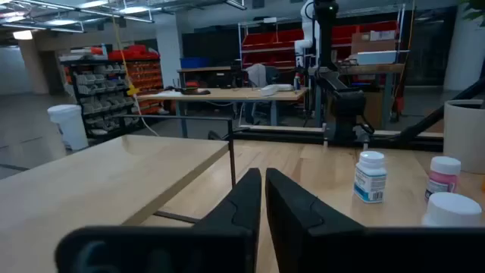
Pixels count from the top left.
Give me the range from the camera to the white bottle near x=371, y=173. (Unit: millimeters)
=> Approx. 421 millimeters
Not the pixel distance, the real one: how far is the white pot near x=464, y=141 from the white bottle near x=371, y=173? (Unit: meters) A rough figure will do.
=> Approx. 0.27 meters
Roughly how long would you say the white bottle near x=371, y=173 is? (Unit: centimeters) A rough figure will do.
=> Approx. 9 centimeters
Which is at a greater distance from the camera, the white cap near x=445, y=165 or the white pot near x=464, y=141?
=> The white pot
